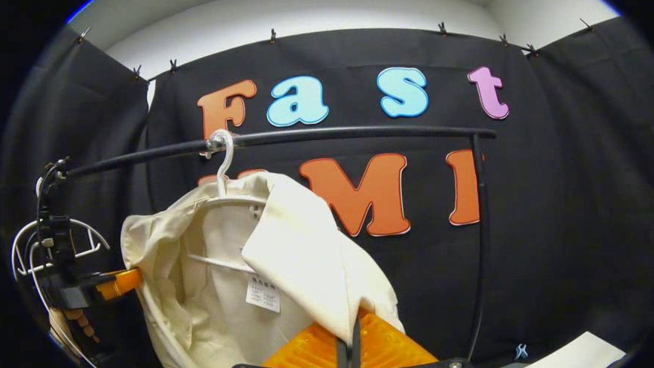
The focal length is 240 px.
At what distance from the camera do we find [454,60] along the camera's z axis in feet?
2.800

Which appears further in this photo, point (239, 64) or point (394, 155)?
point (239, 64)

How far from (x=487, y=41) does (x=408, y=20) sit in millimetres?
459

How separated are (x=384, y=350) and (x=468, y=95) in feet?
3.578

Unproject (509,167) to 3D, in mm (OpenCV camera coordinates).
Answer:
(770, -93, 785)

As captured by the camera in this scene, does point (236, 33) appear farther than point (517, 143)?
Yes

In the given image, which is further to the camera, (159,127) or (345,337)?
(159,127)

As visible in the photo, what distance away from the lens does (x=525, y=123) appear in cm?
78.7

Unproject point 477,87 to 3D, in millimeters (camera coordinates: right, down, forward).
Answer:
(669, -511, 829)

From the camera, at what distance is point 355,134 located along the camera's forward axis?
1.066ft

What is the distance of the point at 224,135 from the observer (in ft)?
0.917

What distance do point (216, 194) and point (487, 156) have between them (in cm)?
96.0

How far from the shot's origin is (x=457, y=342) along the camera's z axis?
0.738 m

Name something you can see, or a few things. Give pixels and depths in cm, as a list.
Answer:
- rail [348, 133]: 32.2 cm

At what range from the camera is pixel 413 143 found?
80.6 centimetres

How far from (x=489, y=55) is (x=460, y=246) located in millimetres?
1092

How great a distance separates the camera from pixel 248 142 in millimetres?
297

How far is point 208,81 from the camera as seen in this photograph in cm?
93.2
